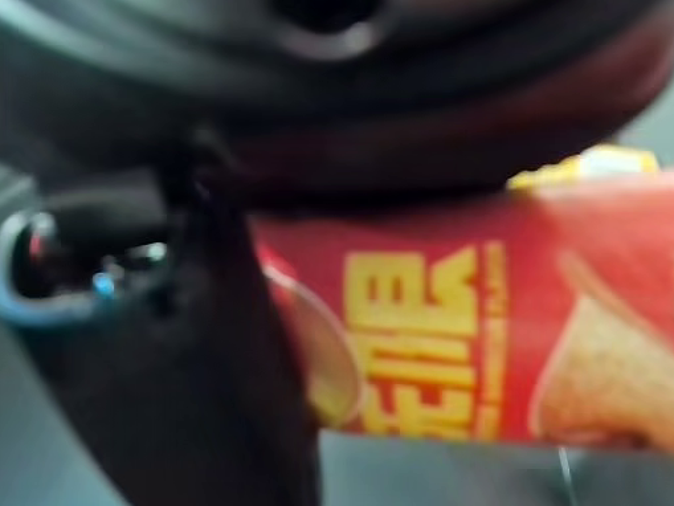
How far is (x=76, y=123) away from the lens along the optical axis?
54 millimetres

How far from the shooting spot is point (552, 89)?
5.2 centimetres

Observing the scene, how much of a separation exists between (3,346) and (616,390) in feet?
1.182

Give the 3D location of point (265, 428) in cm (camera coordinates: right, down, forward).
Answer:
(-1.3, 3.1, 6.9)

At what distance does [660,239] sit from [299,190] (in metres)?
0.072

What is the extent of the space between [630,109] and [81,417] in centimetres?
9.5

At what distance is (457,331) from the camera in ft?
0.264

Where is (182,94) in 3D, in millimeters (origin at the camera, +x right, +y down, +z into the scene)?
(-19, -19, 52)

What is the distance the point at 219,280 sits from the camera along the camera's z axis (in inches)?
2.36

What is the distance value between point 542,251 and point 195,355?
68mm

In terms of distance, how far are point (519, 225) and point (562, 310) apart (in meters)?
0.019

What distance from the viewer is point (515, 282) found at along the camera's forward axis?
79 millimetres

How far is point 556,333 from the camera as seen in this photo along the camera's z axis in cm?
7.8

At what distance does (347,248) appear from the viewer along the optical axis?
3.36 inches

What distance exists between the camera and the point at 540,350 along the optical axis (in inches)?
3.12

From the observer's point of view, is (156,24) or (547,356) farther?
(547,356)

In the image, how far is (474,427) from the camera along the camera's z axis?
3.38 inches

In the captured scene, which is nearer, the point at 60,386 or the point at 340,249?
the point at 60,386

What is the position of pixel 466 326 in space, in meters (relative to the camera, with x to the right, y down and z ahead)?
(0.027, 0.015, 0.080)

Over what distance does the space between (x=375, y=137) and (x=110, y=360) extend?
0.164 feet

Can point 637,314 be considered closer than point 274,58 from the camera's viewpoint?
No
